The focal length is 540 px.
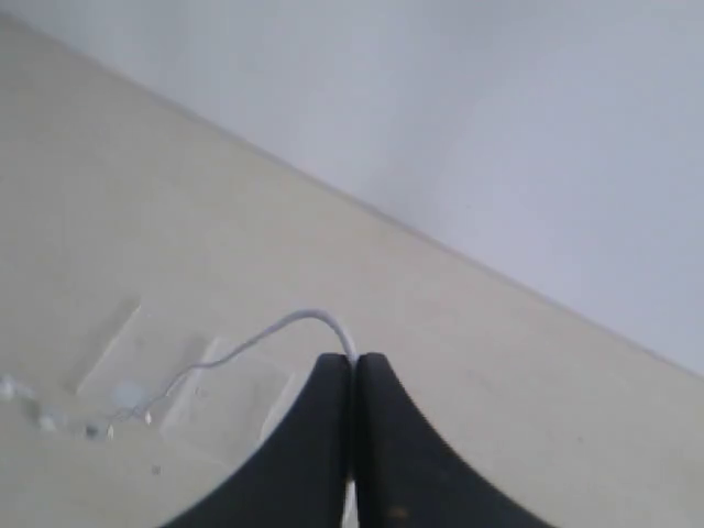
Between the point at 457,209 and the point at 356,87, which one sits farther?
the point at 457,209

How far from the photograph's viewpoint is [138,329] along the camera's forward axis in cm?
59.0

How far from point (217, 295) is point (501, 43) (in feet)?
1.30

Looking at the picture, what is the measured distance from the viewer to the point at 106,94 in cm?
76.6

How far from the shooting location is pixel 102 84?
77.5 cm

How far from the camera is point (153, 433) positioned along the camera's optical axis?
0.54 metres

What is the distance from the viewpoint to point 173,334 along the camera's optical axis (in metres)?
0.59

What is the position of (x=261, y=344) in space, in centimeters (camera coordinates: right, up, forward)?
(-9.8, -11.3, 59.9)

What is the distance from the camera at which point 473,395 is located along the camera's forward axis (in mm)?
598

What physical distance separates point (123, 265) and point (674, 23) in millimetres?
579

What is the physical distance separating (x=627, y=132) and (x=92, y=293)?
1.846 feet

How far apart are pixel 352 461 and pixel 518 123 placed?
471mm

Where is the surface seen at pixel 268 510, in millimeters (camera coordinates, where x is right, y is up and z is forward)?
(-9, -31, 63)

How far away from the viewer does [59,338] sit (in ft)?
1.89

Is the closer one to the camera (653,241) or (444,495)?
(444,495)

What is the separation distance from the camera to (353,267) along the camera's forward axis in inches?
26.26

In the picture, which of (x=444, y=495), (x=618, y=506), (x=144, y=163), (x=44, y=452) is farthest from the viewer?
(x=144, y=163)

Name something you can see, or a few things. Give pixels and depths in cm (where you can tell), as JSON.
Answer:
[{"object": "case", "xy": [237, 402], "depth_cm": 56.2}, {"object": "cable", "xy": [287, 321]}]
